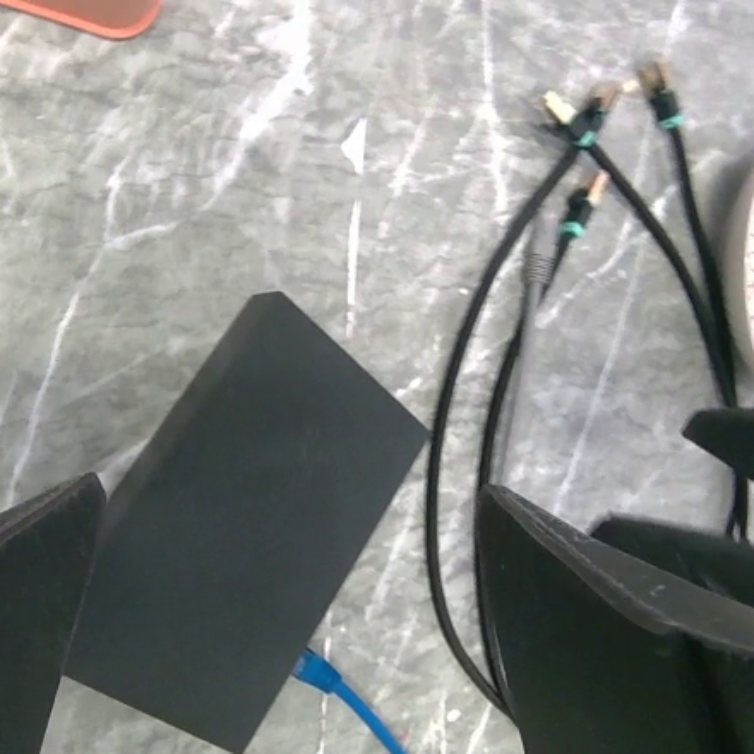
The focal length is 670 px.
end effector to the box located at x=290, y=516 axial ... 6 centimetres
